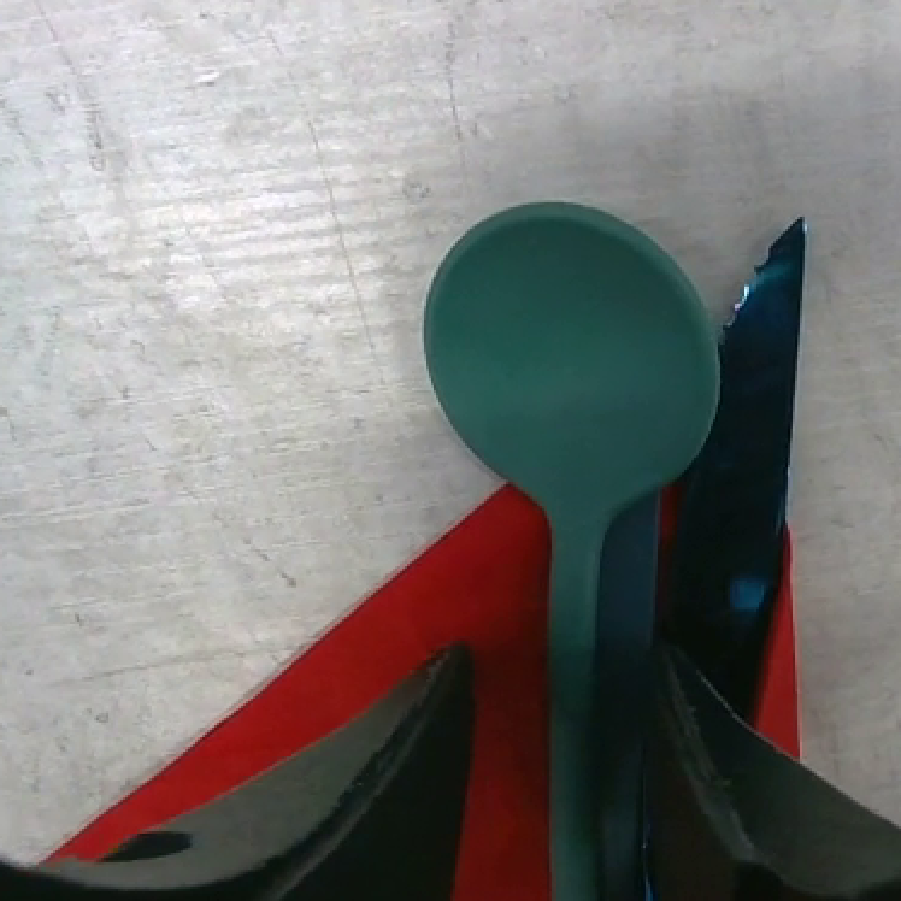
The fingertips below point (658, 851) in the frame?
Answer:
no
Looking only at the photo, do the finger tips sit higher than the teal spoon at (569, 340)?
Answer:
no
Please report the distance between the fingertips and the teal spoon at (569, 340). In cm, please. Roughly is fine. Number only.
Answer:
5
